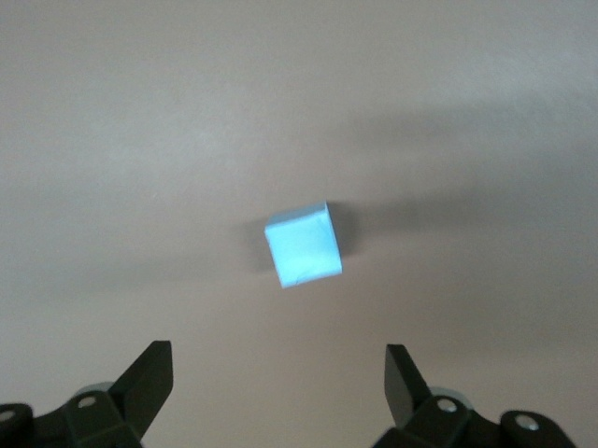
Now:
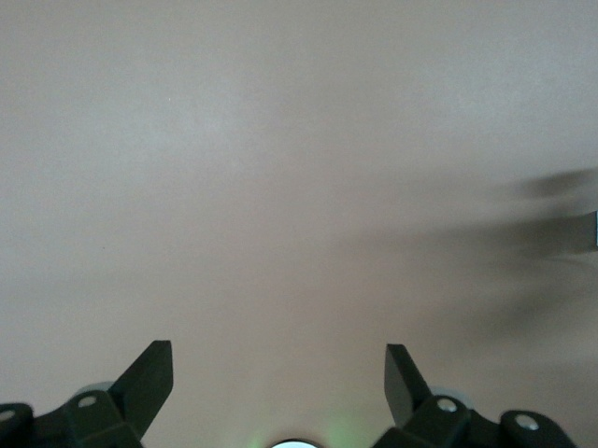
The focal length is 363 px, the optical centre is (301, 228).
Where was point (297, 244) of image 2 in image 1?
[341, 379]
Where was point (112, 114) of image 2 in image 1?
[77, 217]
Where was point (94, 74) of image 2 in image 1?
[47, 163]
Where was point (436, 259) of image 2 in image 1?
[536, 394]
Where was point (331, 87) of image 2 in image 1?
[388, 170]
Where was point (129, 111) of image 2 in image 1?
[99, 212]
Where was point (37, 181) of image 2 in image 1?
out of view
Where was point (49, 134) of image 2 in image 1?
out of view
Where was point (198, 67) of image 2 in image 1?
[193, 149]
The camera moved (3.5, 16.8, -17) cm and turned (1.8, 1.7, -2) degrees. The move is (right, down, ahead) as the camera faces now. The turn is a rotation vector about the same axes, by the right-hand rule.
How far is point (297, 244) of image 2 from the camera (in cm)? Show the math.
Same point in image 1: (341, 379)
Lens distortion: small
With the camera's turn undone = (341, 379) rotated by (-1.8, -1.7, 2) degrees = (325, 393)
Disparity in y = 393 - 244 = 149 px
Pixels from centre = 393 - 228 = 165 px
Depth = (focal length * move down - pixels from centre * move ahead) / disparity = (363 * 16.8 - 165 * (-17)) / 149 = (6098.4 - (-2805)) / 149 = 8903.4 / 149 = 59.8 cm
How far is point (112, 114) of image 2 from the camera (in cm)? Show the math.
Same point in image 1: (77, 217)
Lens distortion: small
With the camera's turn undone = (77, 217) rotated by (-1.8, -1.7, 2) degrees = (62, 220)
Disparity in y = 220 - 114 = 106 px
Pixels from centre = 220 - 228 = -8 px
Depth = (focal length * move down - pixels from centre * move ahead) / disparity = (363 * 16.8 - (-8) * (-17)) / 106 = (6098.4 - 136) / 106 = 5962.4 / 106 = 56.2 cm
